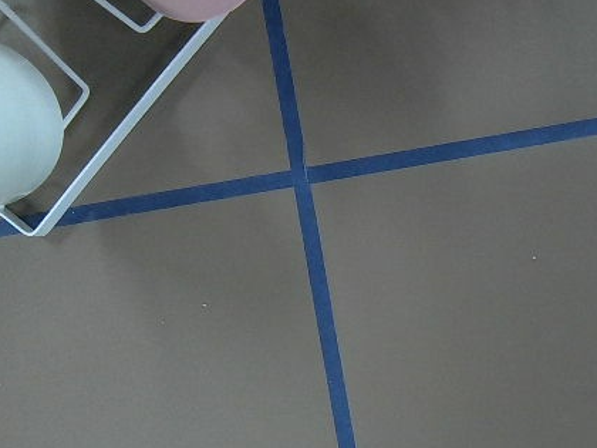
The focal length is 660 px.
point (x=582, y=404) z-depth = 36.4 cm
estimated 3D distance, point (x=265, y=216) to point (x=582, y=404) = 21.3 cm
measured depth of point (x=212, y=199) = 38.6 cm
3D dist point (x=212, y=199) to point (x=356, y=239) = 8.5 cm
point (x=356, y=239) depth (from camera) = 37.9 cm
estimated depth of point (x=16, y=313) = 39.1 cm
